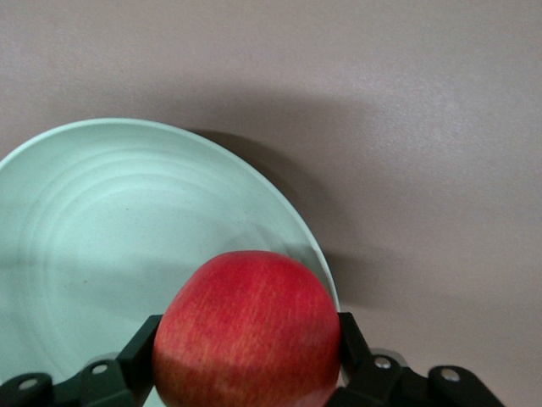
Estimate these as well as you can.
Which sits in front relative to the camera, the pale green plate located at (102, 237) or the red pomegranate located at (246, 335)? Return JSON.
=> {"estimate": "red pomegranate"}
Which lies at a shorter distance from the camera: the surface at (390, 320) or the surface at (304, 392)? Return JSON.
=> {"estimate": "surface at (304, 392)"}
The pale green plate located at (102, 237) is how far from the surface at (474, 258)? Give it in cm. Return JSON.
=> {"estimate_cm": 21.6}
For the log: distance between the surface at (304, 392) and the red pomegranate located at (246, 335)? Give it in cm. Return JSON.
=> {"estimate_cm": 2.7}
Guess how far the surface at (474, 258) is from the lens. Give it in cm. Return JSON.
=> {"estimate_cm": 17.6}
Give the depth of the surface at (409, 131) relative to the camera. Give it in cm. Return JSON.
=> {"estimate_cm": 16.7}
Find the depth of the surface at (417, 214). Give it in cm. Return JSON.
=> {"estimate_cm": 17.6}
